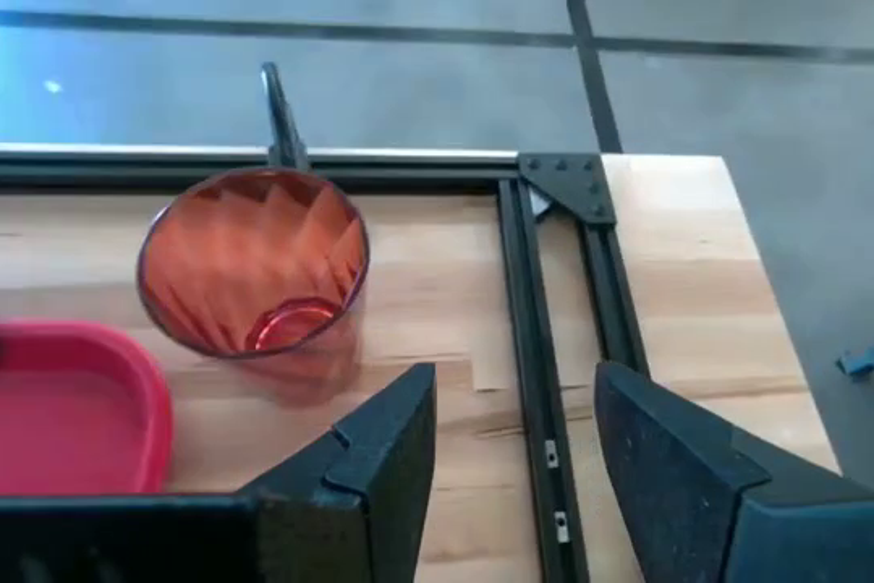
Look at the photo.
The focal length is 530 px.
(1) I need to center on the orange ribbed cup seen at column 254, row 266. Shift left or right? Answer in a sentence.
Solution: Aligning the TCP with the orange ribbed cup seen at column 254, row 266 requires a shift to the left.
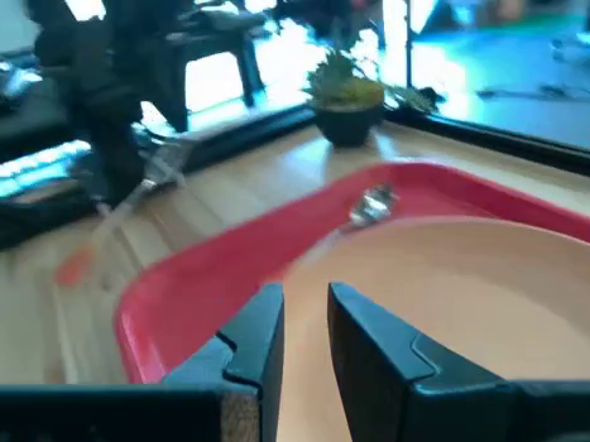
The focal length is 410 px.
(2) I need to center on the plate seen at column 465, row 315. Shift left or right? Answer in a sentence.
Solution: Aligning the TCP with the plate seen at column 465, row 315 requires a shift to the right.
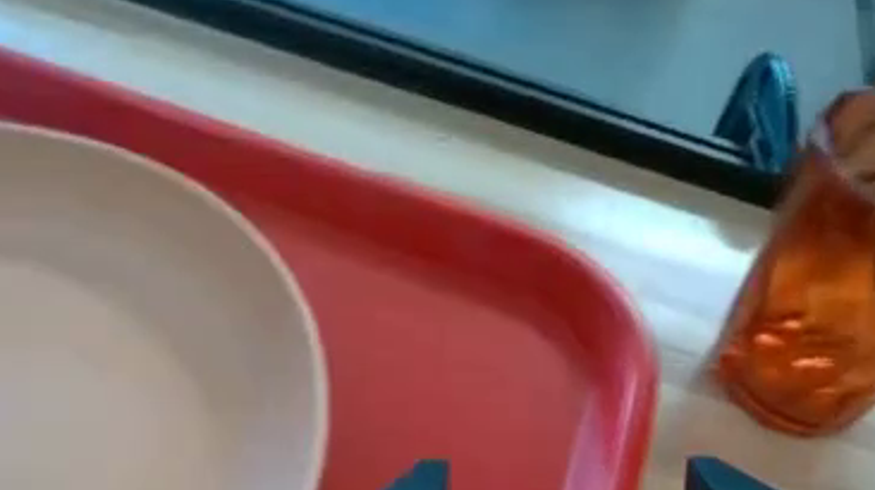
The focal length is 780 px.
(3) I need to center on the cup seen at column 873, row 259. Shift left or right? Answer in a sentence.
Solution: Aligning the TCP with the cup seen at column 873, row 259 requires a shift to the right.
